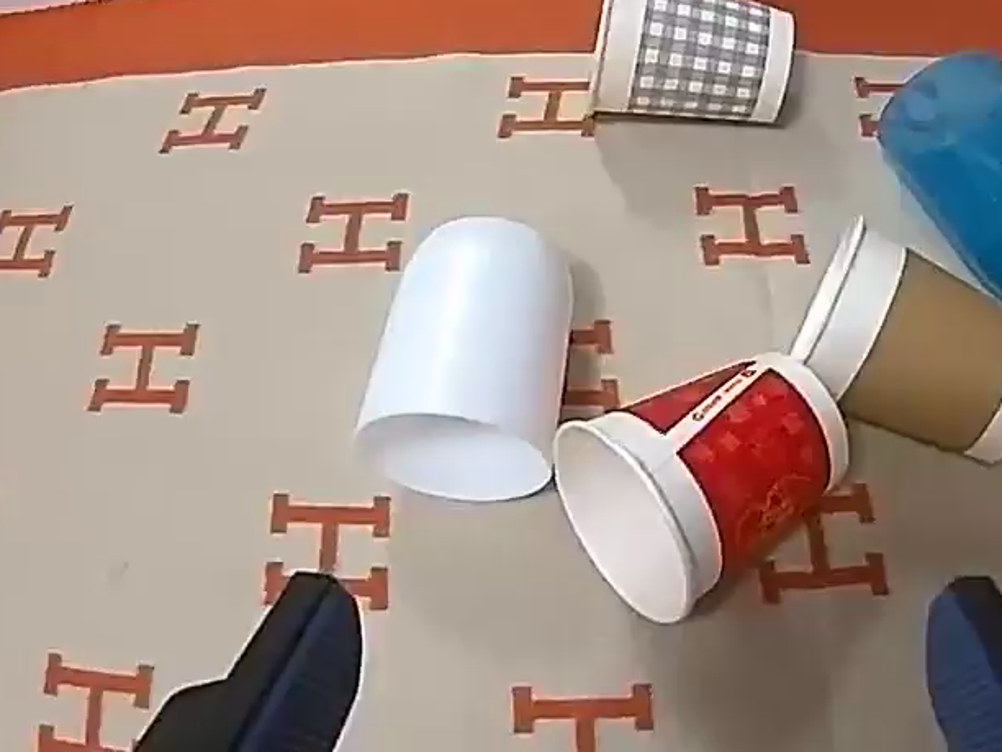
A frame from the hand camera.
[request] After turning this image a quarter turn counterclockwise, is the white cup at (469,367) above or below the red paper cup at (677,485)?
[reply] below
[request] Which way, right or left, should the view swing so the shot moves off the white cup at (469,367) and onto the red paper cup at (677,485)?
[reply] right
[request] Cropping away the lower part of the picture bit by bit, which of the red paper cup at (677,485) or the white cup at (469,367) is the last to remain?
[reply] the white cup
